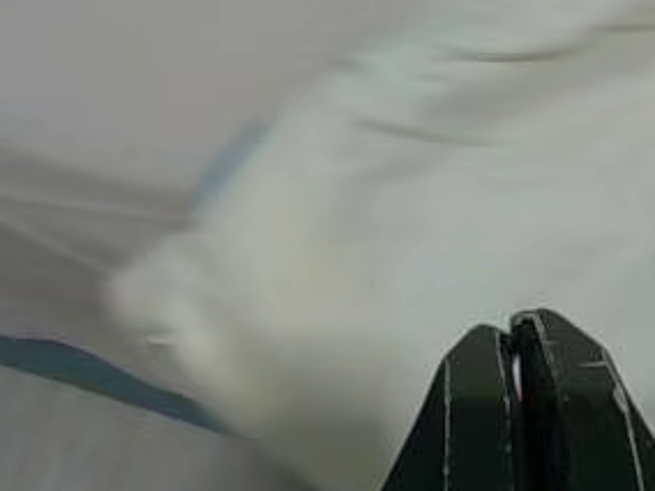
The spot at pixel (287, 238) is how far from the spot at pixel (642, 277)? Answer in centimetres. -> ~12.0 cm
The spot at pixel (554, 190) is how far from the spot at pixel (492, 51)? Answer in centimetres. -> ~5.6 cm
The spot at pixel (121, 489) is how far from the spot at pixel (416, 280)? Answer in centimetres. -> ~62.3 cm
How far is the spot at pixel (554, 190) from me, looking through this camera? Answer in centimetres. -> ~31.6 cm
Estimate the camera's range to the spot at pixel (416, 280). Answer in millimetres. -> ~314 mm
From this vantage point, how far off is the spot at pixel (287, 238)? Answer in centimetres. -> ~31.9 cm
